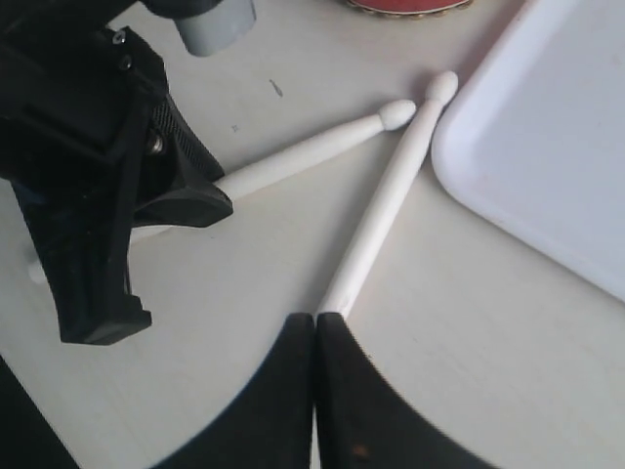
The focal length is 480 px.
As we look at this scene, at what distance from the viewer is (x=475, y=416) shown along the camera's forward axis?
20.9 cm

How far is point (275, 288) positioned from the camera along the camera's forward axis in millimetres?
247

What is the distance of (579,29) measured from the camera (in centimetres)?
23.5

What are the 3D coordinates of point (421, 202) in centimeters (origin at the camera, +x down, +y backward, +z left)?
(-0.5, -23.7, -5.4)

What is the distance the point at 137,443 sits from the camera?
0.248 meters

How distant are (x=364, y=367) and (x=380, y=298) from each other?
0.146 meters

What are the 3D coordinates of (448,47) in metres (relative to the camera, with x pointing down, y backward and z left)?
(-0.086, -0.252, -0.072)

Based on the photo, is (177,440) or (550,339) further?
(177,440)

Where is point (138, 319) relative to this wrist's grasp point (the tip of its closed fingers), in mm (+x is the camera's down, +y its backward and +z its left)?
(2, -43, 60)

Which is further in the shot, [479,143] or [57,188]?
[479,143]

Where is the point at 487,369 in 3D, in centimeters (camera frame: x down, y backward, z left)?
(6.9, -21.2, -7.7)

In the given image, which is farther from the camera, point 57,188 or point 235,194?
point 235,194

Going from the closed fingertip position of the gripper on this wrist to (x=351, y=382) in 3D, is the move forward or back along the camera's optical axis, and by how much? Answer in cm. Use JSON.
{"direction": "back", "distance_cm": 3.7}

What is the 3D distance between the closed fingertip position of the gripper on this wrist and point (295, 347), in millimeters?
26

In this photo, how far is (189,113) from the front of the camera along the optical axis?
288 millimetres

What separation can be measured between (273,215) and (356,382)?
0.579 feet

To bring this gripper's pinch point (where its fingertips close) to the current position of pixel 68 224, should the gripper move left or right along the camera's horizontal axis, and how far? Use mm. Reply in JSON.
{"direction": "left", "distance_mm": 83}

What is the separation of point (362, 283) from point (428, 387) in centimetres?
5.4

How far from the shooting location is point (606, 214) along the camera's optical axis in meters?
0.213

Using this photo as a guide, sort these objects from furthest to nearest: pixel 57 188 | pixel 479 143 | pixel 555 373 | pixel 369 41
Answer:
pixel 369 41, pixel 479 143, pixel 555 373, pixel 57 188

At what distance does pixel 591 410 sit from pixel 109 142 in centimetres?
21.3

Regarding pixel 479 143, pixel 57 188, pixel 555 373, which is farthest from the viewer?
pixel 479 143

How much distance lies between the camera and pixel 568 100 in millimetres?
229

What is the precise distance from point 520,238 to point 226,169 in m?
0.157

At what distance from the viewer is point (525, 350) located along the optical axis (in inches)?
8.25

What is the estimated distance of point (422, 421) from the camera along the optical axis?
0.073m

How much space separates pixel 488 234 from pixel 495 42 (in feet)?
0.325
